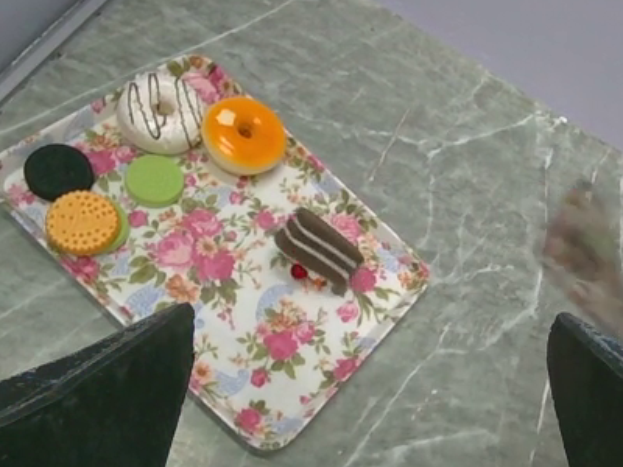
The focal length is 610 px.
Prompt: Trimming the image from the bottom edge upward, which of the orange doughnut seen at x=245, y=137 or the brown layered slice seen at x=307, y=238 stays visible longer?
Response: the orange doughnut

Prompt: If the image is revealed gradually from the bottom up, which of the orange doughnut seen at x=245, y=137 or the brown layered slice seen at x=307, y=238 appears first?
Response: the brown layered slice

